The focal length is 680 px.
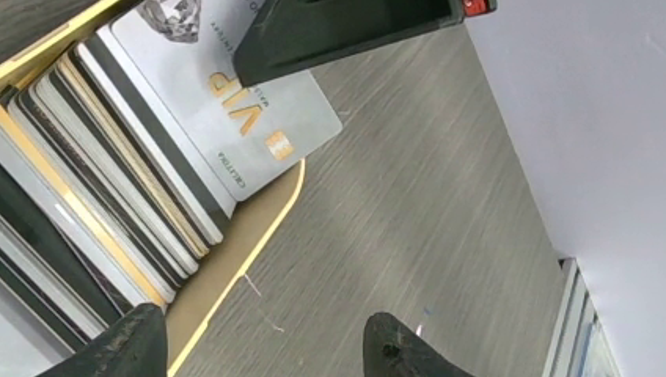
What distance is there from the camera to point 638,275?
691mm

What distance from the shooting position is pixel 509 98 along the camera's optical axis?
63.7 cm

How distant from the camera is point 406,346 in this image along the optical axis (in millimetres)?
112

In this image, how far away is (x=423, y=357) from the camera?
108 millimetres

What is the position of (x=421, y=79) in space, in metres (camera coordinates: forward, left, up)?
(0.502, -0.062, 0.077)

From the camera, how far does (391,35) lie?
251mm

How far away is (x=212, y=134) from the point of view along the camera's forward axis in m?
0.255

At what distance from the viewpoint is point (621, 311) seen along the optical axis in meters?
0.719

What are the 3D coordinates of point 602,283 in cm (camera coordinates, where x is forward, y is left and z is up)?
(71.0, -27.2, -9.8)

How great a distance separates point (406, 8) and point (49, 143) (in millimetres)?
134

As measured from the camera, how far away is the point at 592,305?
2.376ft

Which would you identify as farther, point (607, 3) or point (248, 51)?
point (607, 3)

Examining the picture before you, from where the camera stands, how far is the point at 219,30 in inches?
9.86

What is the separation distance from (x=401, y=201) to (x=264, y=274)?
0.490 ft

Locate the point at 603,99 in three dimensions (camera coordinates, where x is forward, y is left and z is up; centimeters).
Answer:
(61.2, -23.1, 7.5)

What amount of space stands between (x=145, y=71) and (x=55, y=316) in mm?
92

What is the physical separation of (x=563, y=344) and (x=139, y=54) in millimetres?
525

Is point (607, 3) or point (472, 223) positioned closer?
point (472, 223)

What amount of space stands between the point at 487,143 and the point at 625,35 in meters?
0.138

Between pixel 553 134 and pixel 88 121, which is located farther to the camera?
pixel 553 134

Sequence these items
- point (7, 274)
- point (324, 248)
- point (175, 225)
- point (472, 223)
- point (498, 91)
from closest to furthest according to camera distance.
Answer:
1. point (7, 274)
2. point (175, 225)
3. point (324, 248)
4. point (472, 223)
5. point (498, 91)

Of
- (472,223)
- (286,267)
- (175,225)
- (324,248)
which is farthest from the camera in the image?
(472,223)

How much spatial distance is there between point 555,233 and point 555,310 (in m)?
0.094
